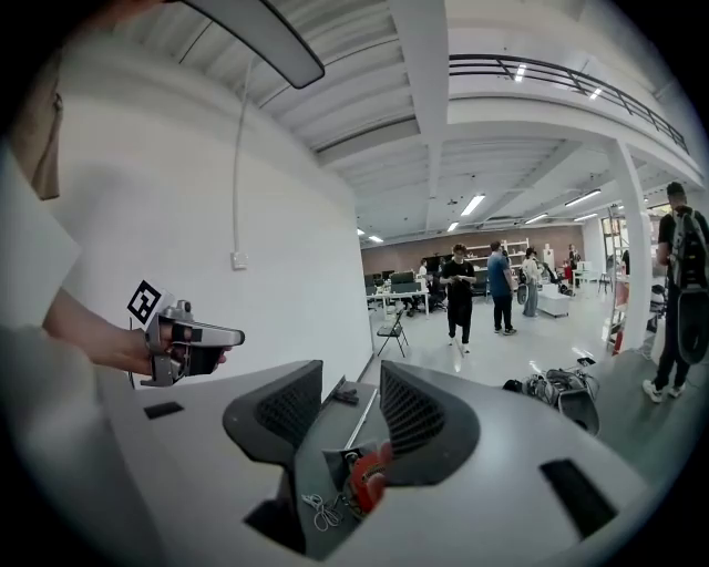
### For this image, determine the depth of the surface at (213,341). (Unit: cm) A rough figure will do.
19 cm

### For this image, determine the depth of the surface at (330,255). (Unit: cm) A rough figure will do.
176 cm

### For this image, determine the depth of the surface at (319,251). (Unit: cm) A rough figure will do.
157 cm

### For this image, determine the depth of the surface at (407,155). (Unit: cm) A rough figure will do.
185 cm

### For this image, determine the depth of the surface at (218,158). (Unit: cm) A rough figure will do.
66 cm

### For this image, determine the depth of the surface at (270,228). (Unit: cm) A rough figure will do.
104 cm

